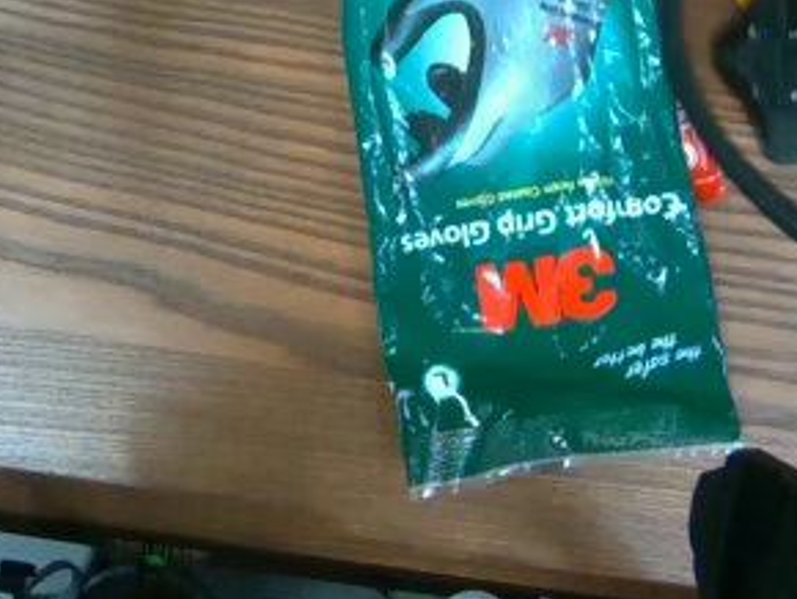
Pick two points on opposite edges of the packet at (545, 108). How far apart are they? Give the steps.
True size ≈ 12.3 cm
Edges: (359, 134), (669, 91)
Size in the image = √((669 - 359)² + (134 - 91)²) = 313 px
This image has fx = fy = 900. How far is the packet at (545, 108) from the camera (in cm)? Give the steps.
Depth = focal length × true size / size in the image = 900 × 12.3 / 313 = 35.4 cm
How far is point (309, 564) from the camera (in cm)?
38.9
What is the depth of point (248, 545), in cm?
39.4
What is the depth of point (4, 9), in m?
0.381
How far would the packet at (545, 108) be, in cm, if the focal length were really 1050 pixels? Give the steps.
Depth = focal length × true size / size in the image = 1050 × 12.3 / 313 = 41.3 cm
